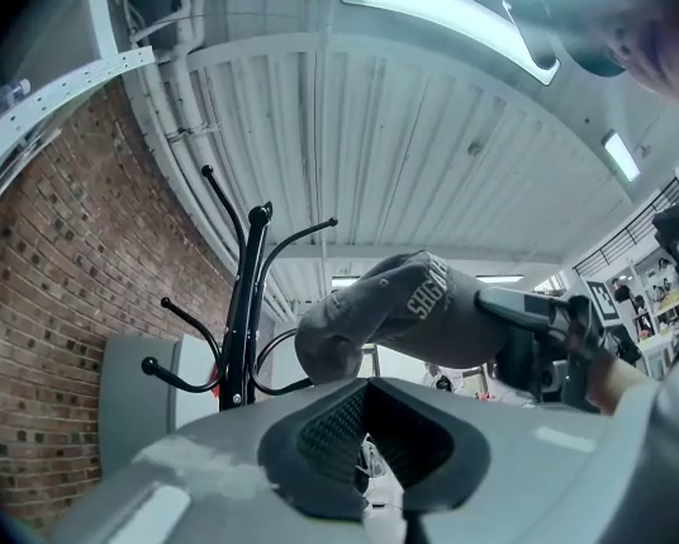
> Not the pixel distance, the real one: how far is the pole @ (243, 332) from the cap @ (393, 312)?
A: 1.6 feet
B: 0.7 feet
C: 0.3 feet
B
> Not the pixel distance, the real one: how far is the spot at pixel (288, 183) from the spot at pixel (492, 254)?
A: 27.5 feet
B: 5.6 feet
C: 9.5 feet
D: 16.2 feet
C
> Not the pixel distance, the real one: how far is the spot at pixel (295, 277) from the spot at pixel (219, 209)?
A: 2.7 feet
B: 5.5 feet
B
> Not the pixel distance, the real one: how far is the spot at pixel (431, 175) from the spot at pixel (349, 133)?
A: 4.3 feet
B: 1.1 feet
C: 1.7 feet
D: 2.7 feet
D
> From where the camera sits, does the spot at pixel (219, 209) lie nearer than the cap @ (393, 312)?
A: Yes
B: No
B
